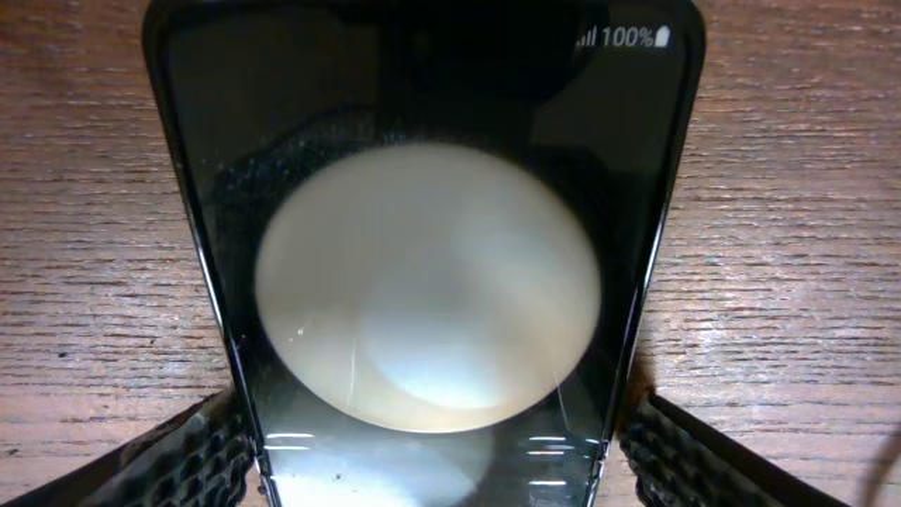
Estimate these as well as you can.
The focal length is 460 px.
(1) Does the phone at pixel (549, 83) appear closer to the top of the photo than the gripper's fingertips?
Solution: yes
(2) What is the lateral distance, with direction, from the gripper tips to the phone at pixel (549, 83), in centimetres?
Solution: right by 1.5 centimetres
